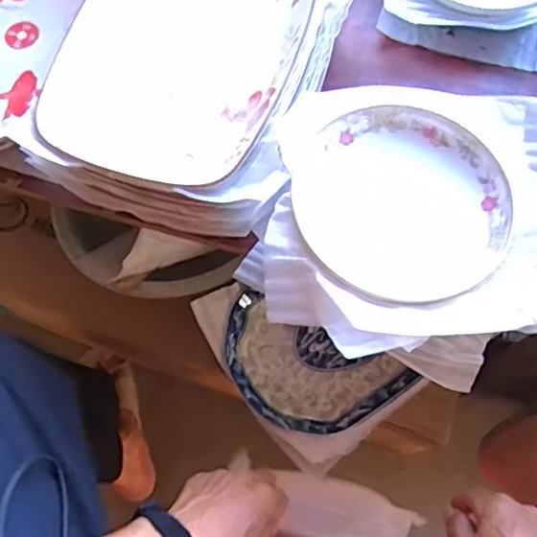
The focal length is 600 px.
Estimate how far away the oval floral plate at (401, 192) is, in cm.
47.8
